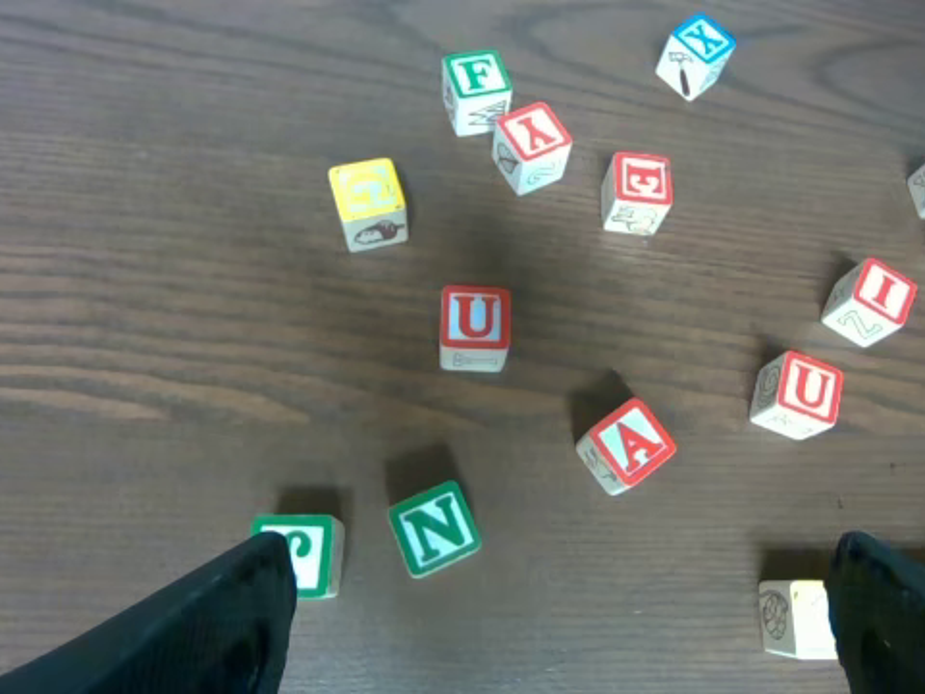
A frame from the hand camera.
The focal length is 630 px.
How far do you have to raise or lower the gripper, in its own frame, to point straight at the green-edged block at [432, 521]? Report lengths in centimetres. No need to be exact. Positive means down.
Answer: 10
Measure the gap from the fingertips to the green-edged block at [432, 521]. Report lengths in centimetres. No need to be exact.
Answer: 16
